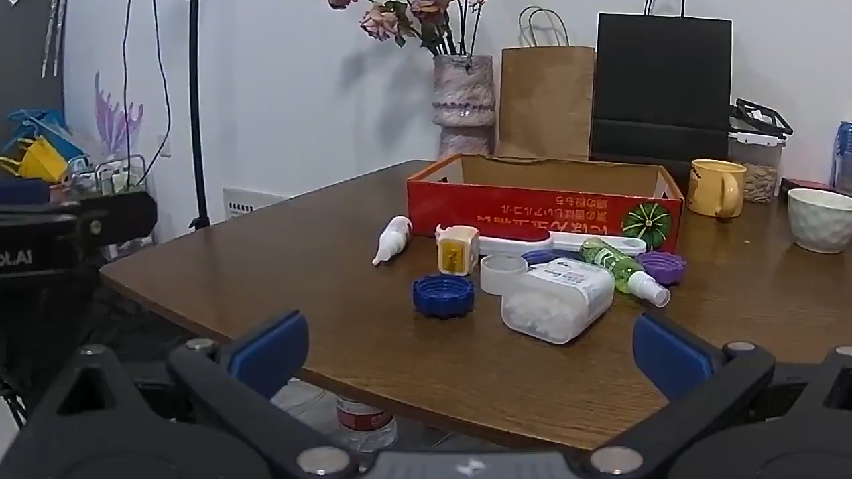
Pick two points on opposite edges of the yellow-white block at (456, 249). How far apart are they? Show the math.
True span ≈ 4.2 cm
Edge pixels: (437, 249), (478, 251)
Apparent span = √((478 − 437)² + (251 − 249)²) = 41 px
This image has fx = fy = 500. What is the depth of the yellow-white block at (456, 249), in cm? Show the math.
Depth = focal length × true span / apparent span = 500 × 4.2 / 41 = 51.2 cm
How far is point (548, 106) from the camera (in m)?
0.969
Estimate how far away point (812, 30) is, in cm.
77.5
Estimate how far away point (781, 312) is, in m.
0.401
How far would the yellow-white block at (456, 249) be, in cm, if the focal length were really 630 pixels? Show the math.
Depth = focal length × true span / apparent span = 630 × 4.2 / 41 = 64.5 cm
